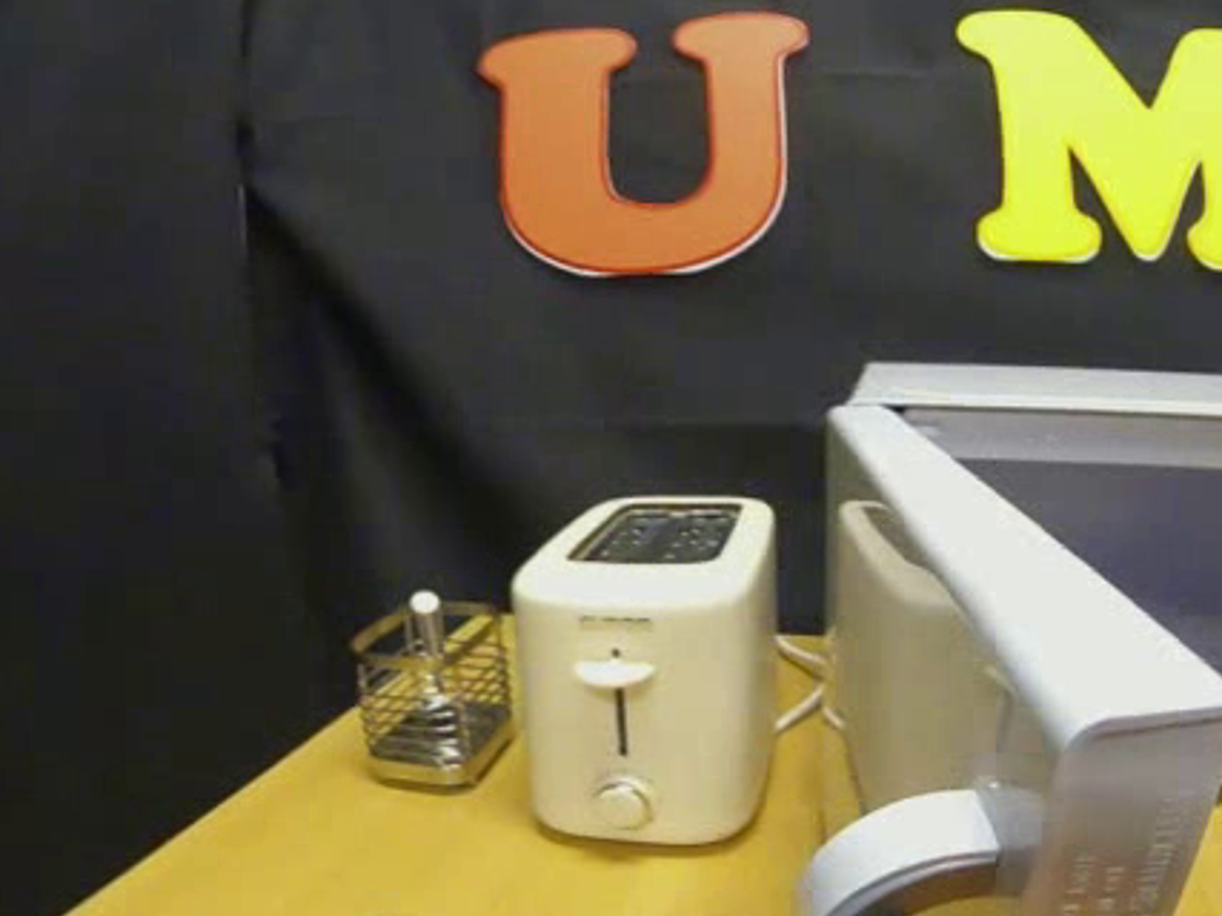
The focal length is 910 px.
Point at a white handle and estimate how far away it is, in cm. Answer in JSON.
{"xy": [911, 857], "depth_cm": 13.6}
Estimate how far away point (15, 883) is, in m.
0.612
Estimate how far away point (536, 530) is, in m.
0.815
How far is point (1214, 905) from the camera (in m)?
0.345
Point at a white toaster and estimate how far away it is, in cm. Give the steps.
Position in the image: (642, 593)
Opposite edges: (516, 669), (771, 669)
Span in pixels = 771 - 516 = 255 px
Actual span ~ 11.9 cm
Depth = focal length * actual span / span in pixels = 910 * 11.9 / 255 = 42.5 cm
